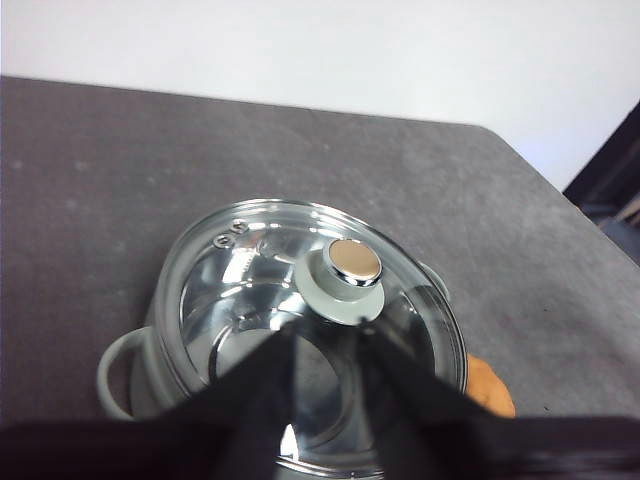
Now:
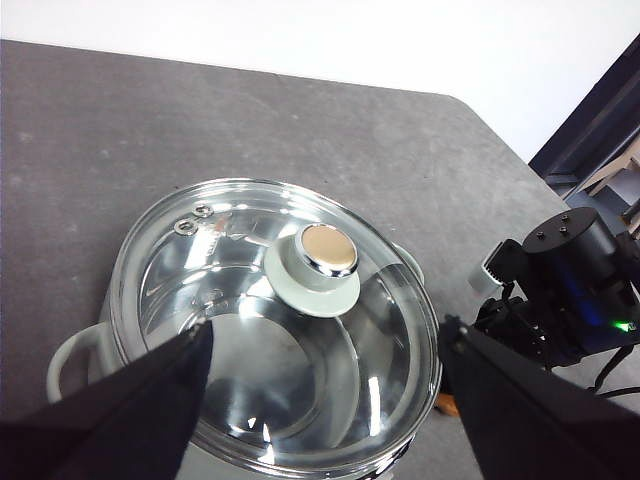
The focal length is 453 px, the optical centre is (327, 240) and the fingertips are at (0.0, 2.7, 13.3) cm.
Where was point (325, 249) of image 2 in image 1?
[351, 261]
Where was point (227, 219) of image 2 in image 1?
[261, 237]
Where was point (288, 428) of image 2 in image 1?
[321, 434]
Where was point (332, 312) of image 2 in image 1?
[358, 320]
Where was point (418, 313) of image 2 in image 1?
[442, 326]
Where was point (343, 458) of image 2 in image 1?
[368, 460]
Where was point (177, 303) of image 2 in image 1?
[214, 316]
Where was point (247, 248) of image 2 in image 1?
[278, 266]
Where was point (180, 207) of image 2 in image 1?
[219, 225]
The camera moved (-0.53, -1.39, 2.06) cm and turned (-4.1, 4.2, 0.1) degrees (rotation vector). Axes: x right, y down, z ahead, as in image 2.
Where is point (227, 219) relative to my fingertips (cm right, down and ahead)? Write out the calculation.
Same point in image 1: (261, 237)
Lens distortion: small
Corrected for the turn = (261, 237) rotated by (4.1, -4.2, -0.1) degrees = (226, 204)
Disparity in y = 204 − 219 = -15 px
Pixels from centre = 204 − 240 = -36 px
Depth = (focal length × move down − pixels from centre × move ahead) ÷ disparity = (453 × (-1.39) − (-36) × 2.06) ÷ (-15) = (-629.67 − (-74.16)) ÷ (-15) = -555.51 ÷ (-15) = 37.0 cm
Right of the camera = (x − centre x) × depth ÷ focal length = (227 − 327) × 37.0 ÷ 453 = -8.2 cm
Down from the camera = (y − centre y) × depth ÷ focal length = (219 − 240) × 37.0 ÷ 453 = -1.7 cm
From the fingertips = (right, down, depth) − fingertips = (-8.2, -1.7, 37.0) − (0.0, 2.7, 13.3) = (-8.2, -4.4, 23.7) cm
Is that point where the fingertips would close? no
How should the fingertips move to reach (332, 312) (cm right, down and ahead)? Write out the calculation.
Same point in image 1: (358, 320)
Lens distortion: small
Corrected for the turn = (358, 320) rotated by (4.1, -4.2, -0.1) degrees = (325, 287)
Disparity in y = 287 − 312 = -25 px
Pixels from centre = 287 − 240 = 47 px
Depth = (focal length × move down − pixels from centre × move ahead) ÷ disparity = (453 × (-1.39) − 47 × 2.06) ÷ (-25) = (-629.67 − 96.82) ÷ (-25) = -726.49 ÷ (-25) = 29.1 cm
Right of the camera = (x − centre x) × depth ÷ focal length = (332 − 327) × 29.1 ÷ 453 = 0.3 cm
Down from the camera = (y − centre y) × depth ÷ focal length = (312 − 240) × 29.1 ÷ 453 = 4.6 cm
From the fingertips = (right, down, depth) − fingertips = (0.3, 4.6, 29.1) − (0.0, 2.7, 13.3) = (0.3, 1.9, 15.8) cm
Is that point where the fingertips would close? no
